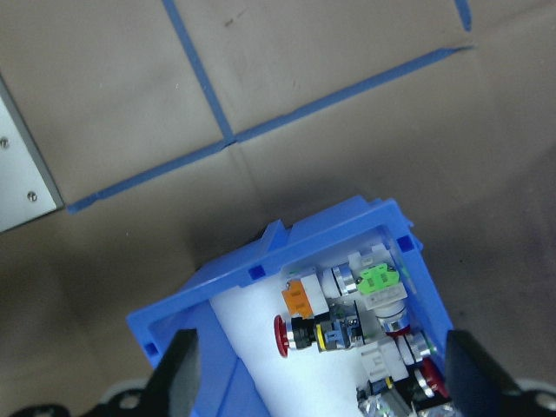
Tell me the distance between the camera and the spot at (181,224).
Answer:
41.2 centimeters
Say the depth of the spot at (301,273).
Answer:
35.6 centimeters
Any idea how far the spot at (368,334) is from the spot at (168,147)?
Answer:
26.2 centimeters
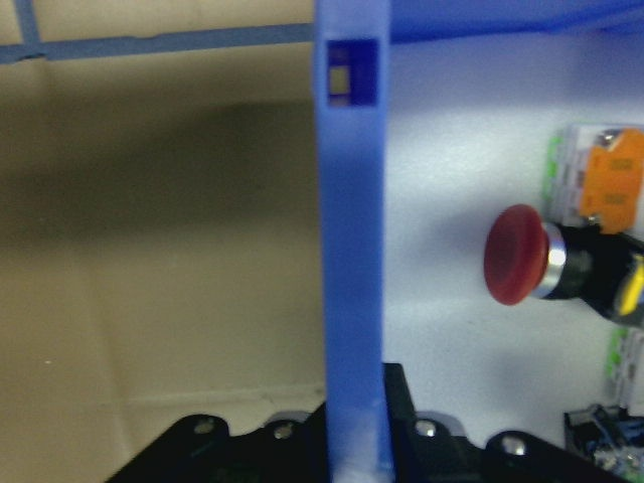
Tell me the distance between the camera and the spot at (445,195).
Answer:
19.3 centimeters
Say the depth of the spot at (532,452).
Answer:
10.2 centimeters
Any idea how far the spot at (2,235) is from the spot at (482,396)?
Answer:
26.5 centimeters
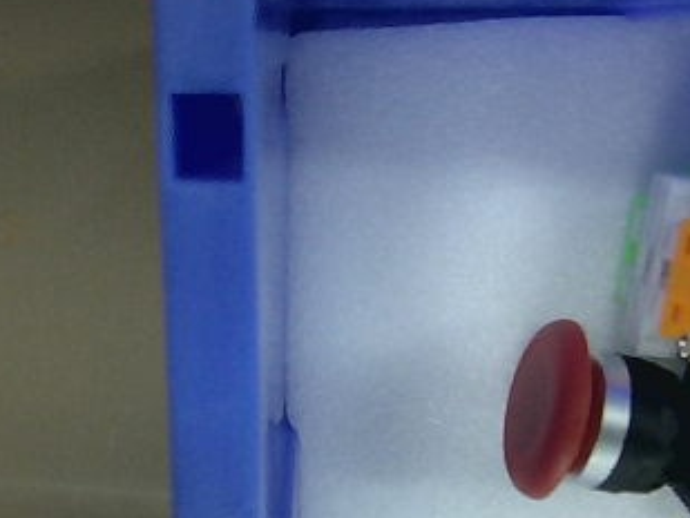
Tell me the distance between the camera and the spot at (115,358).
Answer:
26.9 centimeters
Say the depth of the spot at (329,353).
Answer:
24.5 centimeters
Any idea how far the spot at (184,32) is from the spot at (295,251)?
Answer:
12.4 centimeters
